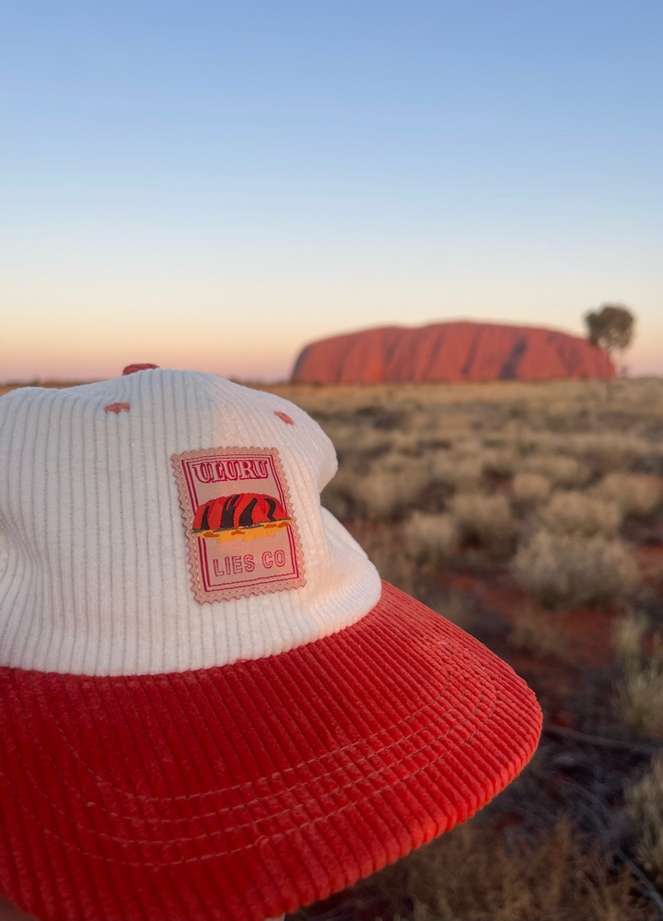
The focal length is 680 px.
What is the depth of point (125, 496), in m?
0.89
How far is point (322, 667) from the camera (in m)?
0.89
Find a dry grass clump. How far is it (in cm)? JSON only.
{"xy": [575, 569], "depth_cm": 384.9}
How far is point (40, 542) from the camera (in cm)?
85.7
